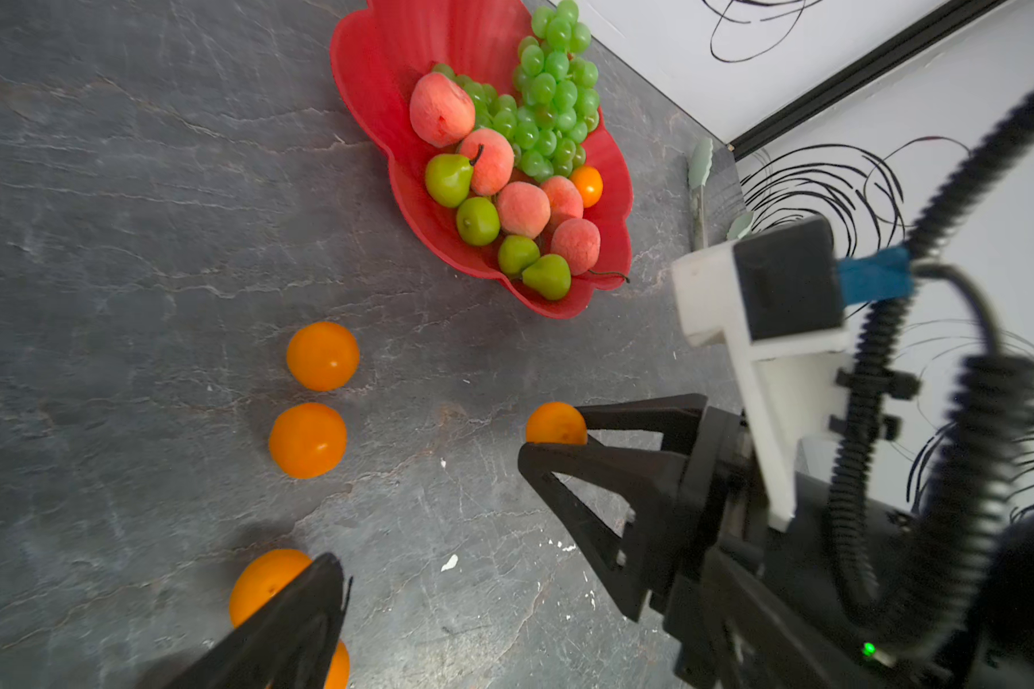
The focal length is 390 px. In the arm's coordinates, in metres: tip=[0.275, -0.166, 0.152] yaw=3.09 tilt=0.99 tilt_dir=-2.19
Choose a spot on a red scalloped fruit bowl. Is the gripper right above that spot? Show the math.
Red scalloped fruit bowl: at (392, 39)
Spot straight below the gripper: (350, 522)
Offset right in the image ≈ -0.020 m, ignoring height (the point only appears right of the landing spot because of the viewpoint)
Offset up in the image ≈ 0.270 m
Image right, in the arm's axes = (cos(yaw), sin(yaw)) = (cos(3.09), sin(3.09)) = (-0.999, 0.052)
Image up, in the arm's axes = (-sin(yaw), cos(yaw)) = (-0.052, -0.999)
Move = offset right × image right + offset up × image up = -0.020 × (-0.999, 0.052) + 0.270 × (-0.052, -0.999) = (0.006, -0.271) m
New position = tip + move = (0.275, -0.166) + (0.006, -0.271) = (0.281, -0.437) m
Distance to move = √(0.006² + (-0.271)²) = 0.271 m
Lined up (within 0.02 m)? 0.271 ≥ 0.02, so no
